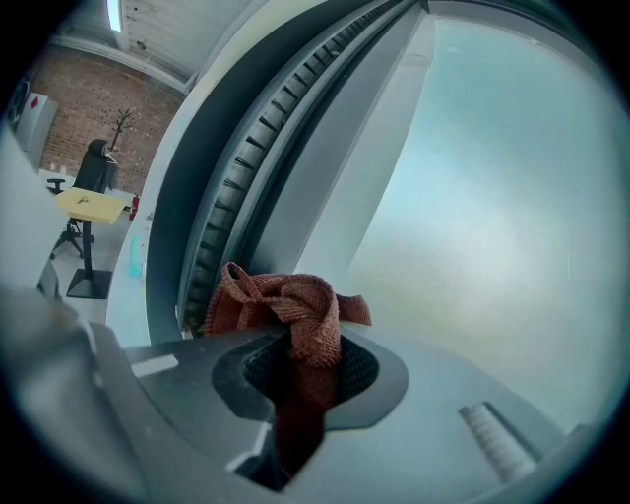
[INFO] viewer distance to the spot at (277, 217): 10.3 cm.
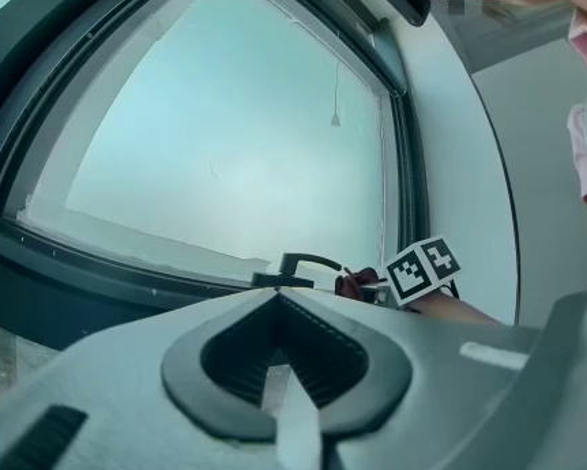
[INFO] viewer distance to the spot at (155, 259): 24.3 cm.
